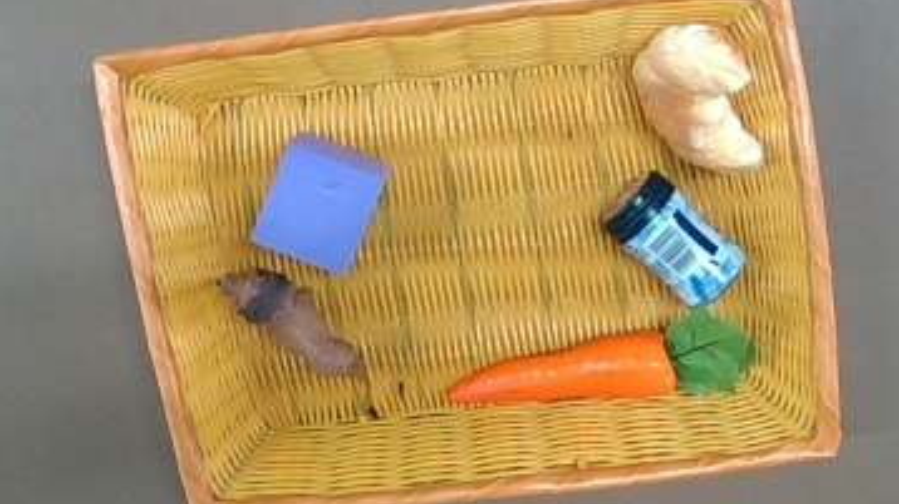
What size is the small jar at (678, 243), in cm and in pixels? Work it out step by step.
Physical size ≈ 8.2 cm
Endpoints: (623, 192), (726, 288)
Size in the image = sqrt((726 - 623)^2 + (288 - 192)^2) = 141 px
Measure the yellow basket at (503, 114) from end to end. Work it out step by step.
Physical size ≈ 39.2 cm
Endpoints: (139, 297), (822, 210)
Size in the image = sqrt((822 - 139)^2 + (297 - 210)^2) = 689 px
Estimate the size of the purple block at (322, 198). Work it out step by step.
Physical size ≈ 7.1 cm
Endpoints: (299, 260), (343, 145)
Size in the image = sqrt((343 - 299)^2 + (260 - 145)^2) = 123 px
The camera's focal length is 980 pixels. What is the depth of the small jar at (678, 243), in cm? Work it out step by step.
Depth = focal length * physical size / size in the image = 980 * 8.2 / 141 = 57.0 cm
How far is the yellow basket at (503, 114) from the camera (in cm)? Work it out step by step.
Depth = focal length * physical size / size in the image = 980 * 39.2 / 689 = 55.8 cm
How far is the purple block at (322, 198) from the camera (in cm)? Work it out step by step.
Depth = focal length * physical size / size in the image = 980 * 7.1 / 123 = 56.6 cm
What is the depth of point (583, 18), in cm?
54.4
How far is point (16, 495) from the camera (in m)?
0.65
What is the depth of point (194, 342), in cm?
58.4
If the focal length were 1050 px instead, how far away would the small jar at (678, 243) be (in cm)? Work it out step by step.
Depth = focal length * physical size / size in the image = 1050 * 8.2 / 141 = 61.1 cm
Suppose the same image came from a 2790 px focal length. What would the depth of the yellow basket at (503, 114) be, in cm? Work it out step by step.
Depth = focal length * physical size / size in the image = 2790 * 39.2 / 689 = 158.7 cm
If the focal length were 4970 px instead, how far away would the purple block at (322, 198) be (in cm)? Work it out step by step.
Depth = focal length * physical size / size in the image = 4970 * 7.1 / 123 = 286.9 cm
